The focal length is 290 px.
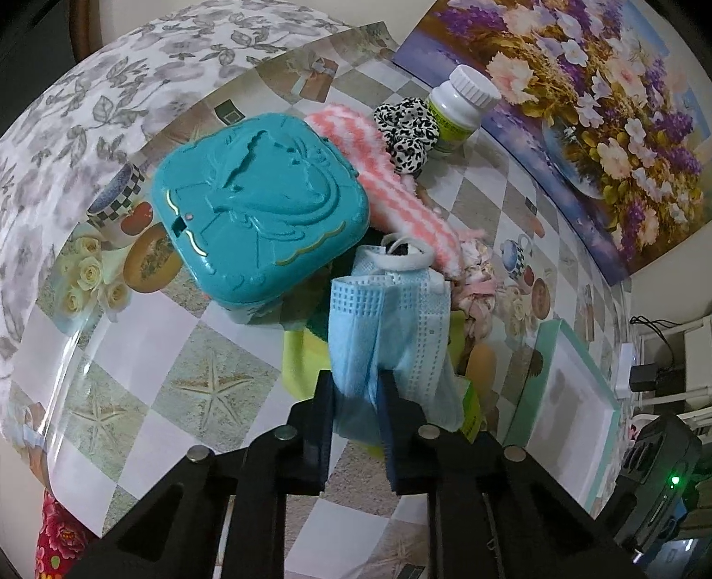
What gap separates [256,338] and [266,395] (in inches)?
1.42

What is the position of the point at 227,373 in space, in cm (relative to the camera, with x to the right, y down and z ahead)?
(-7.8, 5.0, 15.4)

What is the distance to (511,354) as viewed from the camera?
24.4cm

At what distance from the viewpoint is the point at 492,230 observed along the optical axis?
0.278 m

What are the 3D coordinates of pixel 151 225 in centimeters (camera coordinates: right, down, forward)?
(-13.7, -4.5, 15.2)

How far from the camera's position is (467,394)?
0.517ft

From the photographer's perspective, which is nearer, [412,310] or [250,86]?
[412,310]

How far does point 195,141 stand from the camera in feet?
0.313

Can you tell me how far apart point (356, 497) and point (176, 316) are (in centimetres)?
17.0

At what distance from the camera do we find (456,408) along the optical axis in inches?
5.13

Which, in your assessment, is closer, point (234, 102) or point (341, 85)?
point (234, 102)

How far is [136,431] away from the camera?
12.0 cm

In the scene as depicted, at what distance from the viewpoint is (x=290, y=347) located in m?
0.149

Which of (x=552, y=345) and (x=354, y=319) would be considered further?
(x=552, y=345)

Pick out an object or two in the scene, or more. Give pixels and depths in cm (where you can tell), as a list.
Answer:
- flower painting (585, 104)
- teal plastic case (256, 206): 9.6 cm
- blue face mask (391, 321): 11.1 cm

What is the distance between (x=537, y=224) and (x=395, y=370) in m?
0.335

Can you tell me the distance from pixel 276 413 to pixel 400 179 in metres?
0.187

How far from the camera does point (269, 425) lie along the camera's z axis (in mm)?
154
